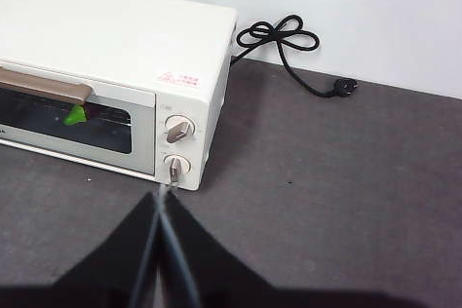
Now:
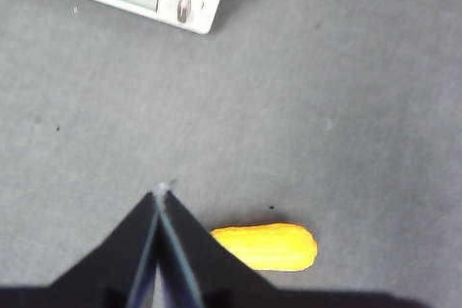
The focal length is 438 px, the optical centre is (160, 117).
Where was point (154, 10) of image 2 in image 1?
[152, 174]
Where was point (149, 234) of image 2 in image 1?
on the gripper
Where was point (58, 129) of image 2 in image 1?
hidden
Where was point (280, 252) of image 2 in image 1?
out of view
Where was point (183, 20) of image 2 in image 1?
[175, 179]
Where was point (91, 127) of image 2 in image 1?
hidden
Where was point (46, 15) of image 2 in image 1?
[65, 184]
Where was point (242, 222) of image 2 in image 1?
out of view
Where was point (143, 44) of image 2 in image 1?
hidden
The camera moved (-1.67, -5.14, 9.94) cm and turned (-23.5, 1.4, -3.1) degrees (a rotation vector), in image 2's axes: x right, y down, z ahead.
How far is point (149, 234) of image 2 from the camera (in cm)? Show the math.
In image 1: it moves with the camera, so can't triangulate
Depth ≈ 10.4 cm
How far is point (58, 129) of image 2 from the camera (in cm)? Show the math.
In image 1: hidden, so can't triangulate
Depth ≈ 48.5 cm
